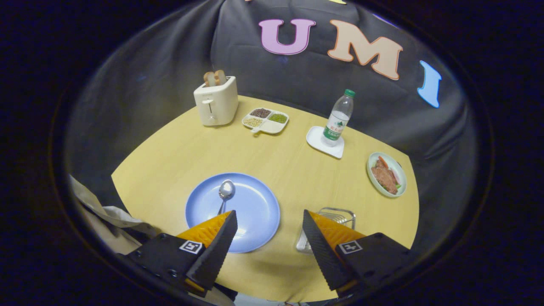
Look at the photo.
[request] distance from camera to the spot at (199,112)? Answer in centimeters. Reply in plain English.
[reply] Looking through the camera, the spot at (199,112) is about 42.6 centimeters away.
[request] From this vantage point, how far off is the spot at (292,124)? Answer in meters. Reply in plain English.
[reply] From the lens, the spot at (292,124) is about 0.524 meters away.
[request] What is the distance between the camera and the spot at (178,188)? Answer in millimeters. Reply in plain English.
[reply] From where the picture was taken, the spot at (178,188) is about 304 millimeters away.
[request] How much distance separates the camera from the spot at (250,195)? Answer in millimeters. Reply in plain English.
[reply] The spot at (250,195) is at a depth of 309 millimeters.
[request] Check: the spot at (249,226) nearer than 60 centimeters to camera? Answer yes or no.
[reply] yes
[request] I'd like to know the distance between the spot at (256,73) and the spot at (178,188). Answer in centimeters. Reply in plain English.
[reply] Going straight from the spot at (256,73) to the spot at (178,188) covers 69.1 centimeters.
